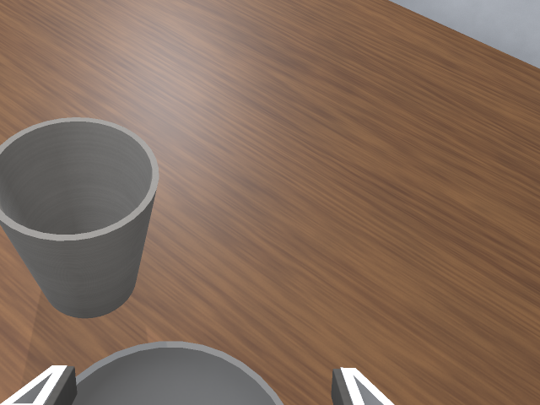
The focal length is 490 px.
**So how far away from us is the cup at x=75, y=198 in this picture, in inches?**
10.4

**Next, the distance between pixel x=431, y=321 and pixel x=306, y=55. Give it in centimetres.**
27.9

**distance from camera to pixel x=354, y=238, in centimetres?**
33.6

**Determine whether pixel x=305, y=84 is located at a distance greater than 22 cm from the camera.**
yes

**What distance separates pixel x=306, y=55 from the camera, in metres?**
0.474

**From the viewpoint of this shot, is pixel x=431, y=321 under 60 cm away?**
yes

